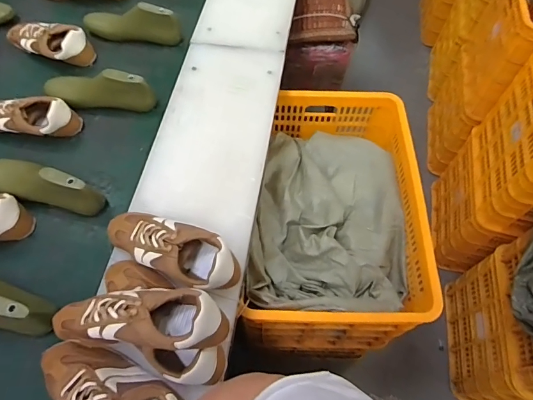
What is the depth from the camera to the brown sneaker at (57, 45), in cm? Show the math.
Edges: (8, 31), (96, 54)
Physical size across the view ≈ 23.9 cm
Apparent size = √((96 − 8)² + (54 − 31)²) = 91 px
Focal length ≈ 380 px
Depth = focal length × physical size / apparent size = 380 × 23.9 / 91 = 99.8 cm
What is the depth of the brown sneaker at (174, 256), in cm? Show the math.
Edges: (107, 234), (240, 270)
Physical size across the view ≈ 23.7 cm
Apparent size = √((240 − 107)² + (270 − 234)²) = 138 px
Depth = focal length × physical size / apparent size = 380 × 23.7 / 138 = 65.3 cm
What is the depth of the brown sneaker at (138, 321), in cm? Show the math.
Edges: (53, 319), (227, 319)
Physical size across the view ≈ 24.8 cm
Apparent size = 227 − 53 = 174 px
Depth = focal length × physical size / apparent size = 380 × 24.8 / 174 = 54.2 cm
